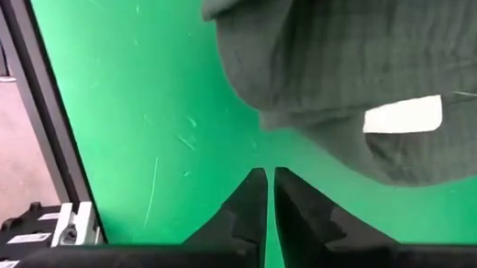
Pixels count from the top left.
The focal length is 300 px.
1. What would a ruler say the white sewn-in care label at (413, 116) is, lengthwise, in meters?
0.032 m
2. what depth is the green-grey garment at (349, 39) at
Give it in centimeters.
10.6 cm
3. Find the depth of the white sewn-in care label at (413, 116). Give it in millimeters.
116 mm
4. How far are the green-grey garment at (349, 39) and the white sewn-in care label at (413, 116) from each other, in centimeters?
4.0 cm
